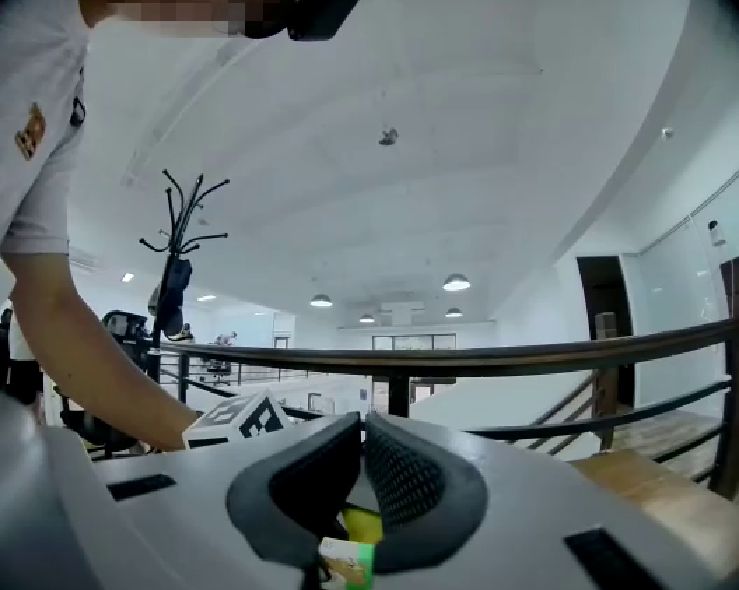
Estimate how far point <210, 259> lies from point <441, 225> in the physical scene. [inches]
About 261.6 inches, straight-line.
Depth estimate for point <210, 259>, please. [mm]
Close to 5621 millimetres.
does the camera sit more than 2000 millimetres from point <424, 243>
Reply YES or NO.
YES
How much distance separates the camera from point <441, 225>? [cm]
Roughly 457.7 centimetres.
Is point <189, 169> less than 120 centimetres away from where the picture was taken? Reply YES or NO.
NO
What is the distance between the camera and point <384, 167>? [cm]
Maybe 329.3 centimetres.
